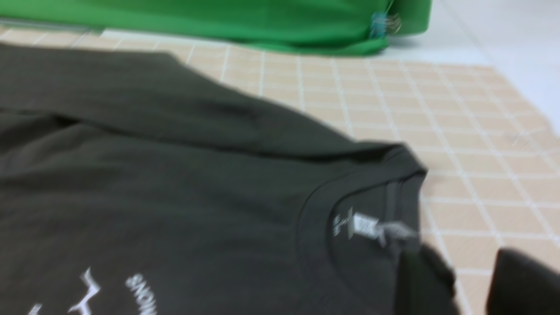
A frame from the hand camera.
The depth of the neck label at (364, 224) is 34.0 cm.
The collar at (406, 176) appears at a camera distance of 38.7 cm.
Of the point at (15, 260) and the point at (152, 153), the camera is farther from the point at (152, 153).
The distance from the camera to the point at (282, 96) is 50.3 cm.
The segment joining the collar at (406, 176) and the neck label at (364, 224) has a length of 7.4 cm.
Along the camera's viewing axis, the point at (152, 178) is 37.1 cm out.
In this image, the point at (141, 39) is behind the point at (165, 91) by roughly 12.5 cm.
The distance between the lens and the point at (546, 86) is 57.5 cm.
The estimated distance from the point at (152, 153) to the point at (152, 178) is 3.5 cm.
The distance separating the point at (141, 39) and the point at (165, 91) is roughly 16.4 cm.
